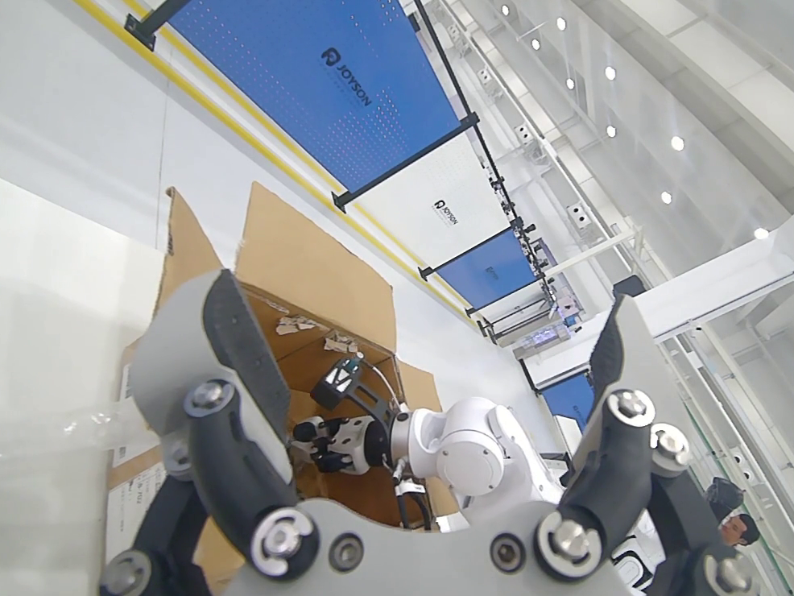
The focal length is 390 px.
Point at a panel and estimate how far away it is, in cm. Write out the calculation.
Location: (315, 58)
Edges: (264, 110), (399, 2)
Size in the image = √((399 - 264)² + (110 - 2)²) = 173 px
True size ≈ 90.4 cm
Depth = focal length × true size / size in the image = 390 × 90.4 / 173 = 203.8 cm
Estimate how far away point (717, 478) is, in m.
2.366
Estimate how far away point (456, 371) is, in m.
3.672
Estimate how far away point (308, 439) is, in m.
0.498
